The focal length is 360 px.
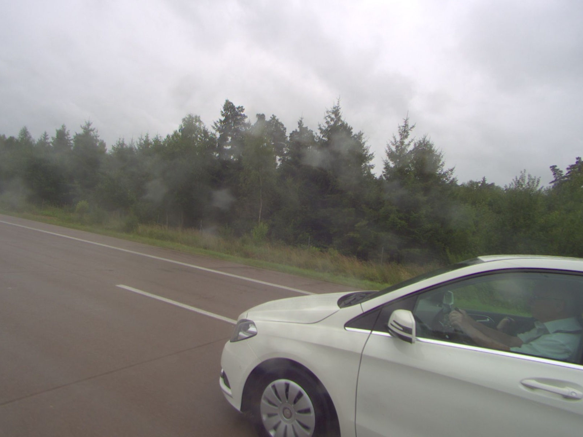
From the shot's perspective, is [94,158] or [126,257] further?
[94,158]

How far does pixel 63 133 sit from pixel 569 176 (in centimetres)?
5793

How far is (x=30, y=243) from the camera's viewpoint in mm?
11317

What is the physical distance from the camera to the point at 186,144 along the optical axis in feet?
109

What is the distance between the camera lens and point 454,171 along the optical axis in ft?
86.7

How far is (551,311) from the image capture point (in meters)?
1.83

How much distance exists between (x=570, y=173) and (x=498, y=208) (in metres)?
3.99

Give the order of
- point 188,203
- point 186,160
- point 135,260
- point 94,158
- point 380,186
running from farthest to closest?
point 94,158, point 188,203, point 186,160, point 380,186, point 135,260

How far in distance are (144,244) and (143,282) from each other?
929 cm

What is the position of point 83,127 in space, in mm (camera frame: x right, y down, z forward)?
(-29917, -12539, 51109)

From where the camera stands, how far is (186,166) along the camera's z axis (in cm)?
3200

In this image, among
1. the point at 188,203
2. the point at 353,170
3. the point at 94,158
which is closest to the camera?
the point at 353,170

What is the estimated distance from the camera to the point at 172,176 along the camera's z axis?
32.2 metres

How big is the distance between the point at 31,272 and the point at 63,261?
1.92 meters

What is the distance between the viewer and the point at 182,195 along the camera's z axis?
32302mm

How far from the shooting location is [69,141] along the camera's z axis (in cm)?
5209

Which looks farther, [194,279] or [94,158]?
[94,158]

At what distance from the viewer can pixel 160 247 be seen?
52.3 ft

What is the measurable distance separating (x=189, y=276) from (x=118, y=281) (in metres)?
2.01

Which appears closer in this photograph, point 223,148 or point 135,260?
point 135,260

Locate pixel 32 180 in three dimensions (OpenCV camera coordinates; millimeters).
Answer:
(-32995, -4613, 44965)

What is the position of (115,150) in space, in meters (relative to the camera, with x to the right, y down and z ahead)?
(-23.44, -8.75, 47.47)

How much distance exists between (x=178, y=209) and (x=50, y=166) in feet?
81.6
